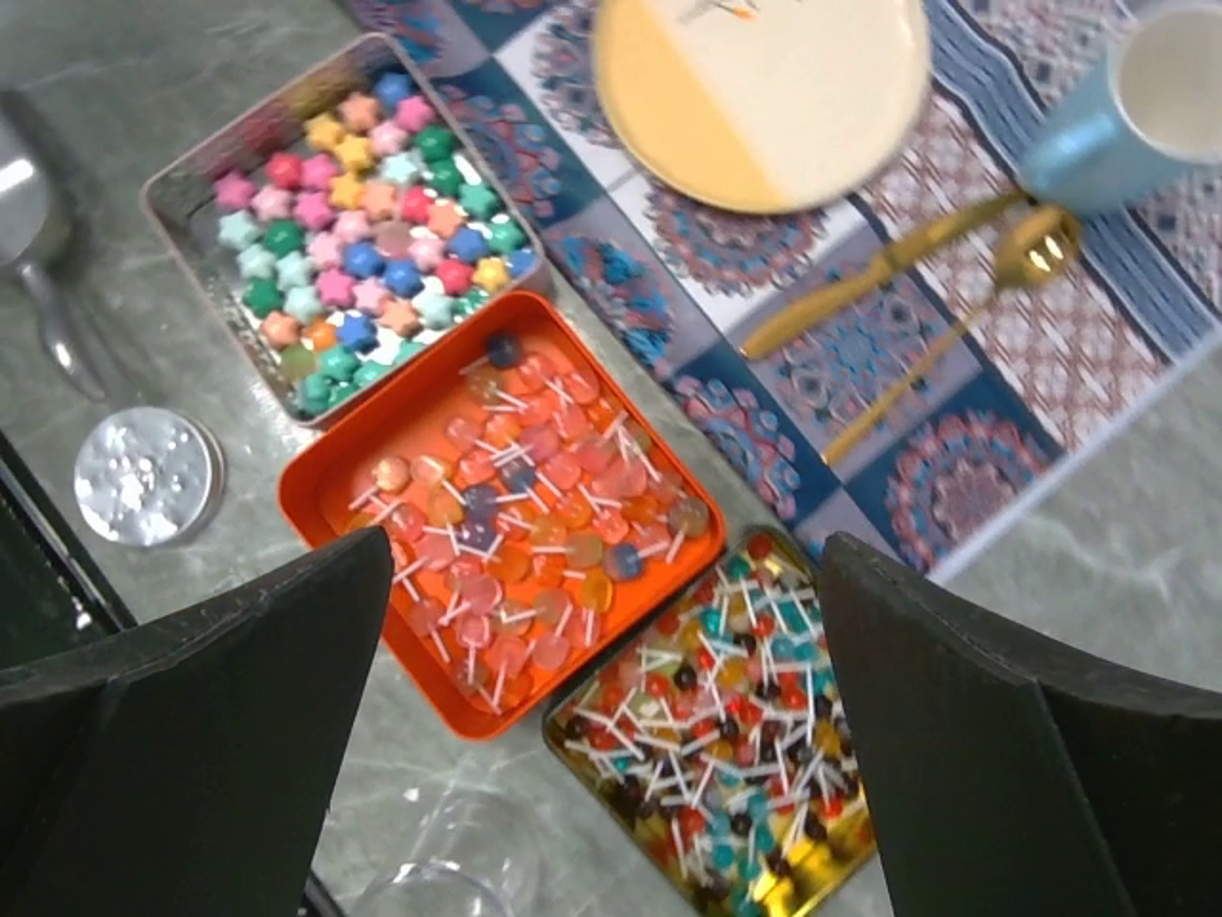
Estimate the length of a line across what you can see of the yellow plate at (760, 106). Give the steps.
True span ≈ 19.5 cm
Edges: (604, 106), (919, 106)
Span in pixels = 919 - 604 = 315 px
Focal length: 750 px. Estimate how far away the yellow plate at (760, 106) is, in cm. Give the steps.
Depth = focal length × true span / span in pixels = 750 × 19.5 / 315 = 46.4 cm
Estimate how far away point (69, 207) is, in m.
0.470
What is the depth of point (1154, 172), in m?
0.388
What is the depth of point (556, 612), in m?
0.440
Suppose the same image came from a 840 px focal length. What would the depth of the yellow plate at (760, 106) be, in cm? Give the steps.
Depth = focal length × true span / span in pixels = 840 × 19.5 / 315 = 52.0 cm
